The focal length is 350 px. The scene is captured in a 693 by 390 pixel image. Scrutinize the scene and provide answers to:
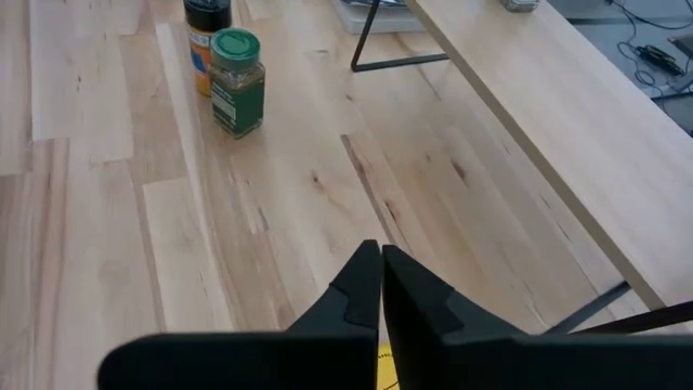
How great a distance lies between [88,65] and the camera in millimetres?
406

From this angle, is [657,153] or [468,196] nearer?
[657,153]

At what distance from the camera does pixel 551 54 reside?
1.203ft

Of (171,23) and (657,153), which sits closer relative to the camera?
(657,153)

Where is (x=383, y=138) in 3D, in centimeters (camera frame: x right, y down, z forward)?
(4.6, -7.7, 45.4)

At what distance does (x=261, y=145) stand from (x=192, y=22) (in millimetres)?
140

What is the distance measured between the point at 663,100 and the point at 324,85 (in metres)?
2.651

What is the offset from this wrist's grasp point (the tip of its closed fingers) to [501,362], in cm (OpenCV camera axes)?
(0.7, 0.0, -7.0)

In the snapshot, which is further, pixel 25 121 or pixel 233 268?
pixel 25 121

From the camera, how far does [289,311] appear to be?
0.320 metres

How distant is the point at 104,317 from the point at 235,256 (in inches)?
4.44

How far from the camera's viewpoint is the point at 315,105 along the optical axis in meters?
0.456

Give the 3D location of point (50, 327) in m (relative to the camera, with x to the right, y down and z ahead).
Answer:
(-0.233, 0.102, 0.272)

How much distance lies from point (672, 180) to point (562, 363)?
1.241 feet

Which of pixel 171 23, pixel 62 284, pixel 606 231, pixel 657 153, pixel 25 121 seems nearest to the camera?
pixel 606 231

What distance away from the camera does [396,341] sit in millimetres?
84

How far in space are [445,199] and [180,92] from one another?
343 millimetres

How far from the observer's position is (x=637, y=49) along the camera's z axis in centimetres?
245.5

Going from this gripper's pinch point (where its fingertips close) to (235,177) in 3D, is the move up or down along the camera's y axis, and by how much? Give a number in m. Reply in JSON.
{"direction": "up", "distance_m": 0.041}

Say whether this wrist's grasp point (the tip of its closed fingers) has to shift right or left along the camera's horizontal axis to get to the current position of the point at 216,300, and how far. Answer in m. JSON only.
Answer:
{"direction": "left", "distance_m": 0.128}

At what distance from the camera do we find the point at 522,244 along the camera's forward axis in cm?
41.9

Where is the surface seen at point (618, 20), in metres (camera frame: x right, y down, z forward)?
(2.044, -1.342, 2.627)

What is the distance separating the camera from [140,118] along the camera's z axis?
38.6cm

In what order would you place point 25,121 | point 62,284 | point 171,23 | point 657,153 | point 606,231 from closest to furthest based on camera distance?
point 606,231, point 62,284, point 657,153, point 25,121, point 171,23

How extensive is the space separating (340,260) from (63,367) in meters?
0.236

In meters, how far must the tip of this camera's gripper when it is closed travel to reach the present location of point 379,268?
0.024

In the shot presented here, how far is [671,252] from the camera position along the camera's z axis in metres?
0.259
